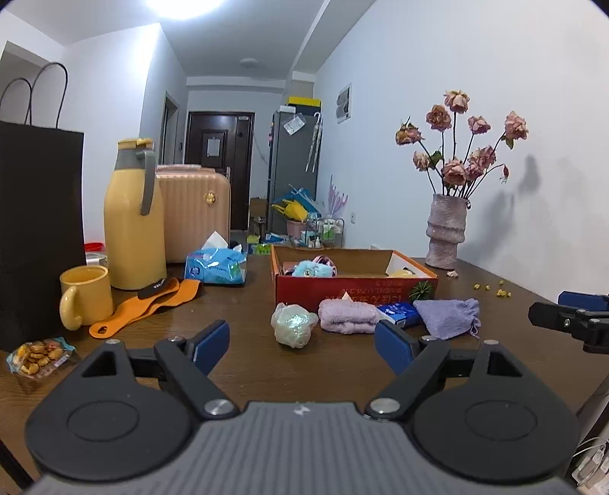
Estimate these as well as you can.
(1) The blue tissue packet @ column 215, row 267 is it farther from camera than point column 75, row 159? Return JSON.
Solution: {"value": true}
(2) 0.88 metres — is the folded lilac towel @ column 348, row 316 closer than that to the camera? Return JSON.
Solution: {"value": true}
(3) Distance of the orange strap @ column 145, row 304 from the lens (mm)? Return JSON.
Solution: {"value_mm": 447}
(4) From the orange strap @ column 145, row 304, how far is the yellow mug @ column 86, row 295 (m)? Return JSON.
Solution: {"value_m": 0.119}
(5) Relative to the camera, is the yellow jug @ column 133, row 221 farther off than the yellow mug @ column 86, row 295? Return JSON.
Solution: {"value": true}
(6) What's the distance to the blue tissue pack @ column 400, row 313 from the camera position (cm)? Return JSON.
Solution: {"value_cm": 46.3}
